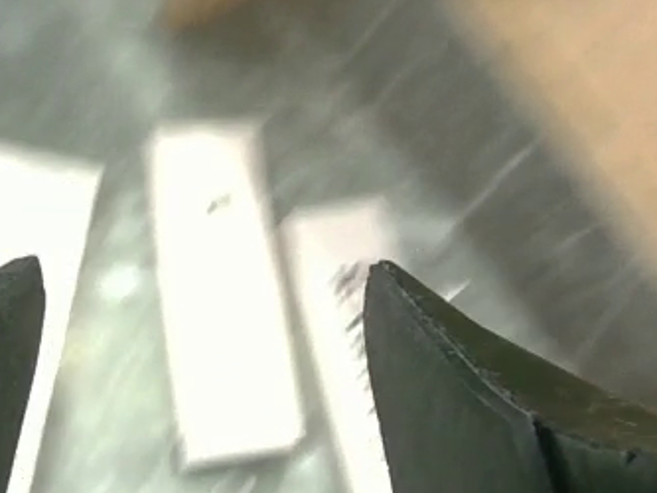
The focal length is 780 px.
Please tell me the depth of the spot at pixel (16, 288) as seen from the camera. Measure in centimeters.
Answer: 13 centimeters
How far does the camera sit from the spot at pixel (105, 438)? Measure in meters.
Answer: 0.38 meters
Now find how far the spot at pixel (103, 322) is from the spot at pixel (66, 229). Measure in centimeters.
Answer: 6 centimeters
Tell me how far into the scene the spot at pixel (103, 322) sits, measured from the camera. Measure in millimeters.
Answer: 388 millimeters
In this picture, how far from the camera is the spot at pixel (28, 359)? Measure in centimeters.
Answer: 14 centimeters
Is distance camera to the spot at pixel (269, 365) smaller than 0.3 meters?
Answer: No
